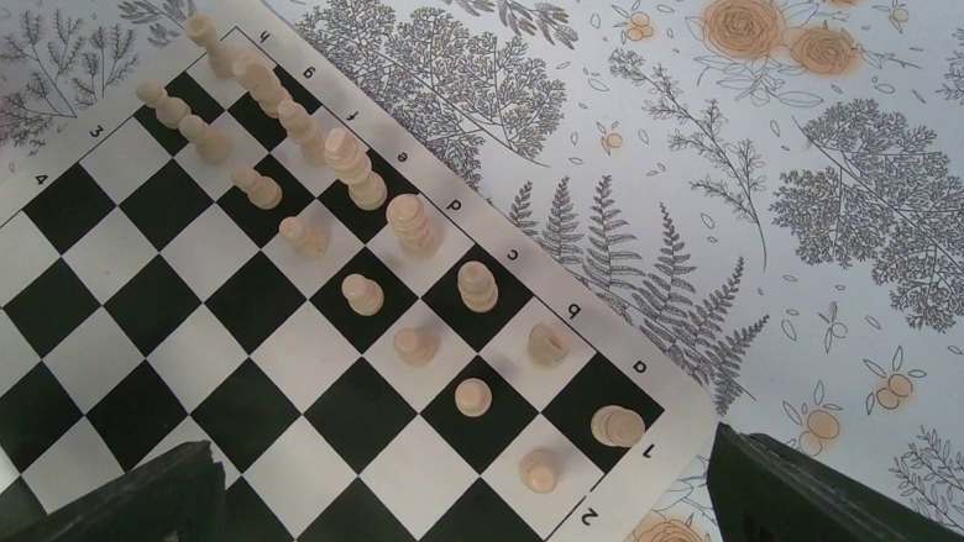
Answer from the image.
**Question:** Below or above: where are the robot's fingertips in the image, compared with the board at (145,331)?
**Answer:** below

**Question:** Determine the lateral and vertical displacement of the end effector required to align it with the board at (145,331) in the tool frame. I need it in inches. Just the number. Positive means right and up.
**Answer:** -6.3, -2.3

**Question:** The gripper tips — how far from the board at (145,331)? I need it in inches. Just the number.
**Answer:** 8.7

